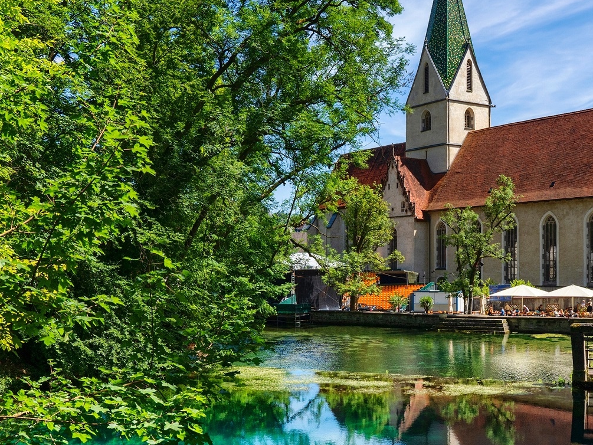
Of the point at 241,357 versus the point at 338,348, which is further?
the point at 338,348

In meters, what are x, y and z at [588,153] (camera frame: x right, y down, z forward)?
(18.86, -4.48, 45.33)

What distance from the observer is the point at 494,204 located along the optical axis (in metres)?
42.0

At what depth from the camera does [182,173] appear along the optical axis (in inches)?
521

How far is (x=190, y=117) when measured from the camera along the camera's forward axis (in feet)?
43.4

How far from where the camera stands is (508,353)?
1046 inches

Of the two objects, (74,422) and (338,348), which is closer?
(74,422)

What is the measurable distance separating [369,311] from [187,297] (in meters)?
37.8

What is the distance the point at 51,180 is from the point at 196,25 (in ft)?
37.6

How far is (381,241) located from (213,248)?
32629mm

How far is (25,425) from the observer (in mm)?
3610

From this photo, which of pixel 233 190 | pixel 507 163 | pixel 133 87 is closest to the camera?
pixel 133 87

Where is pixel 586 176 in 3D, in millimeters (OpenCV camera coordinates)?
(18275, -2890, 44269)

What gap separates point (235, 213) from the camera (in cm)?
1391

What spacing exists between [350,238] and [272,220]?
31047 millimetres

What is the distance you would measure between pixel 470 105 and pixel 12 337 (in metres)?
51.7

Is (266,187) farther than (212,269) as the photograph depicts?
Yes

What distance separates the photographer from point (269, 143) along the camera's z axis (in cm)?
1638

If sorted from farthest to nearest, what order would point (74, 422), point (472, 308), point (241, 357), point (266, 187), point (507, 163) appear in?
point (507, 163) > point (472, 308) > point (266, 187) > point (241, 357) > point (74, 422)

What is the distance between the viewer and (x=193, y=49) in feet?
47.1

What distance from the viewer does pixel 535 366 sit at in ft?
75.4

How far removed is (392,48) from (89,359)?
10.4m

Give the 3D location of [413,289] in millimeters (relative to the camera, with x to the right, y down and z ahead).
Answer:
(7618, 4353, 46268)
